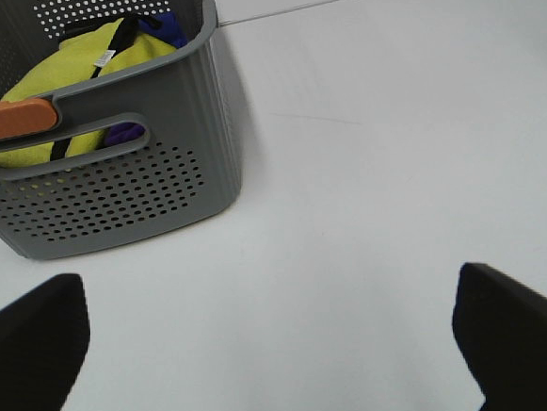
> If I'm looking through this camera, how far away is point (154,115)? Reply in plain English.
The photo places point (154,115) at a depth of 12.6 in.
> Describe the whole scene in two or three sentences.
A grey plastic basket with perforated sides sits on a plain white surface at the upper left, holding yellow, black and dark blue or purple fabric-like items. An orange piece is on the basket's rim at the left edge of the photo. Two dark gripper fingers show at the lower left and right, and the rest of the surface is empty.
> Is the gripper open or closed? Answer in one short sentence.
The gripper is open.
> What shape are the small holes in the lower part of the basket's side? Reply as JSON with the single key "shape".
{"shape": "round"}
